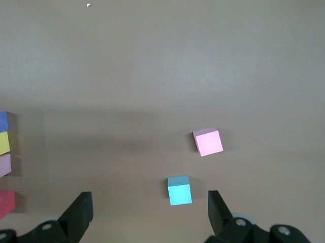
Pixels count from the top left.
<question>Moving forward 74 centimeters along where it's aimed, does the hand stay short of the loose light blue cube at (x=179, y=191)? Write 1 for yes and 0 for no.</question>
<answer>0</answer>
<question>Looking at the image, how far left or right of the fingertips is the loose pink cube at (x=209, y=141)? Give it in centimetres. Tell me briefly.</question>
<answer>Something like 13.5 centimeters to the right.</answer>
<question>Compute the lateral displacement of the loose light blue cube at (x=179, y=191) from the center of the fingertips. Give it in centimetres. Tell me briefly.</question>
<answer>About 6.0 centimeters to the right, I think.</answer>
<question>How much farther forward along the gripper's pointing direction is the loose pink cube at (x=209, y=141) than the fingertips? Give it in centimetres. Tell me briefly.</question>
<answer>Roughly 35.9 centimeters.</answer>
